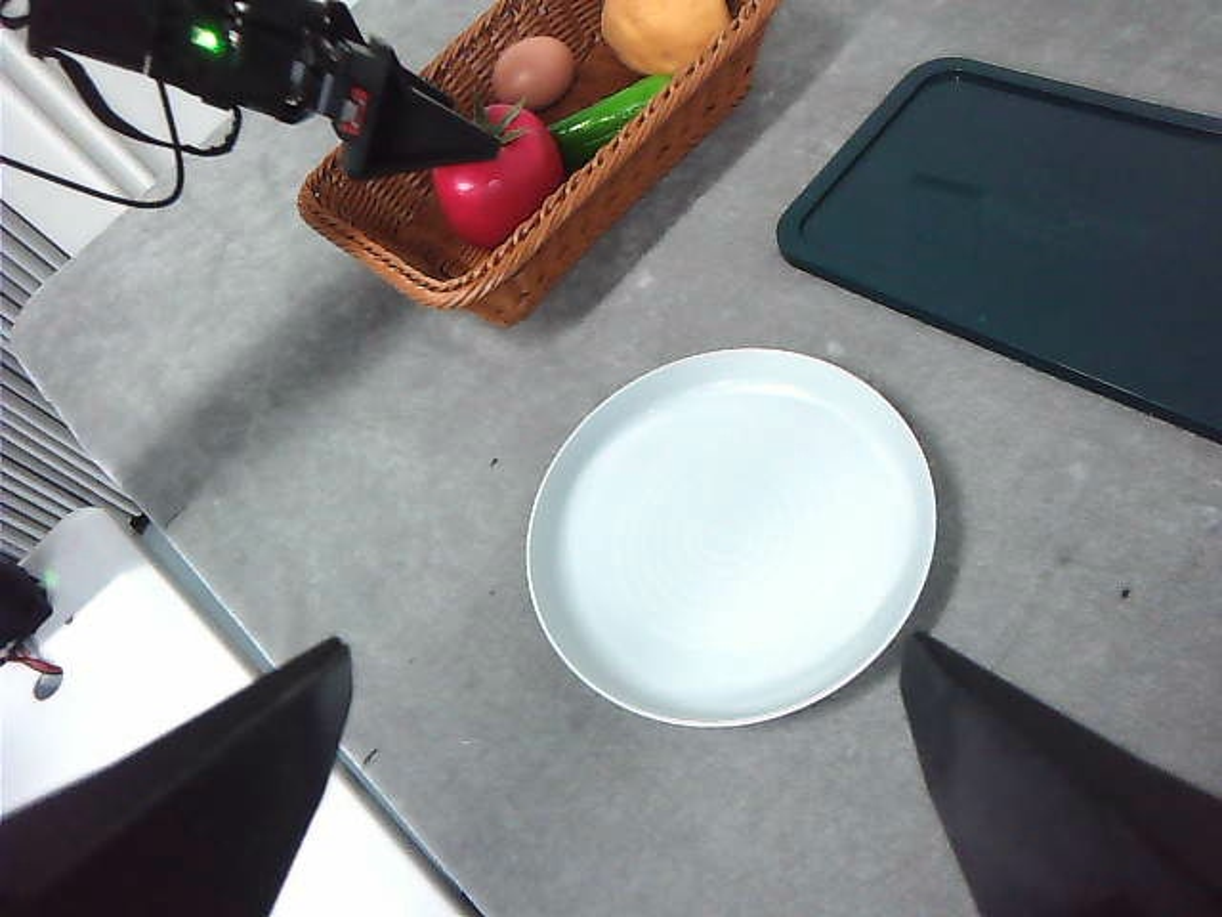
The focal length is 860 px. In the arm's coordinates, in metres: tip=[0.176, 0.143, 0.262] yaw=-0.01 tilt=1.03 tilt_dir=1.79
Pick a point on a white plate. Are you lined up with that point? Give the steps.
White plate: at (732, 535)
Spot straight below the gripper: (859, 912)
Error right in the image: about -0.032 m
Error up in the image: about 0.154 m
Image right, in the arm's axes = (cos(yaw), sin(yaw)) = (cos(-0.01), sin(-0.01)) = (1.000, -0.010)
Image up, in the arm's axes = (-sin(yaw), cos(yaw)) = (0.010, 1.000)
Move = error right * image right + error up * image up = -0.032 * (1.000, -0.010) + 0.154 * (0.010, 1.000) = (-0.030, 0.154) m
Target = tip + move = (0.176, 0.143) + (-0.030, 0.154) = (0.146, 0.297) m
Distance to move = sqrt((-0.030)^2 + 0.154^2) = 0.157 m
Lined up (within 0.02 m)? 0.157 >= 0.02, so no
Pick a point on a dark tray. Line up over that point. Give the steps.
Dark tray: at (1041, 222)
Spot straight below the gripper: (859, 912)
Error right in the image: about 0.135 m
Error up in the image: about 0.295 m
Image right, in the arm's axes = (cos(yaw), sin(yaw)) = (cos(-0.01), sin(-0.01)) = (1.000, -0.010)
Image up, in the arm's axes = (-sin(yaw), cos(yaw)) = (0.010, 1.000)
Move = error right * image right + error up * image up = 0.135 * (1.000, -0.010) + 0.295 * (0.010, 1.000) = (0.138, 0.294) m
Target = tip + move = (0.176, 0.143) + (0.138, 0.294) = (0.314, 0.437) m
Distance to move = sqrt(0.138^2 + 0.294^2) = 0.325 m
Lined up already (within 0.02 m)? 0.325 >= 0.02, so no
